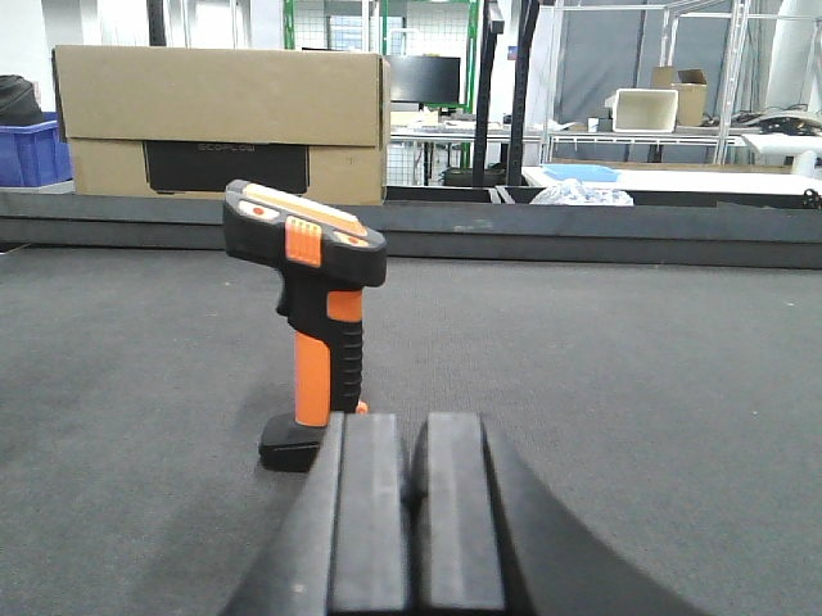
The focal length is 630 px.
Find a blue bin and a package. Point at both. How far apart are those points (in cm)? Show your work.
Blue bin: pixel (35, 159), depth ≈ 179.3 cm
Package: pixel (163, 121), depth ≈ 98.9 cm
Difference in the image plane ≈ 67.1 cm
Depth difference = 179.3 − 98.9 = 80.4 cm
Total distance = √(difference in the image plane² + depth difference²) = √(67.1² + 80.4²) = 104.7 cm
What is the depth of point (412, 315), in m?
0.73
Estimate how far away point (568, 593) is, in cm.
6.8
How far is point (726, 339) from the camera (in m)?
0.67
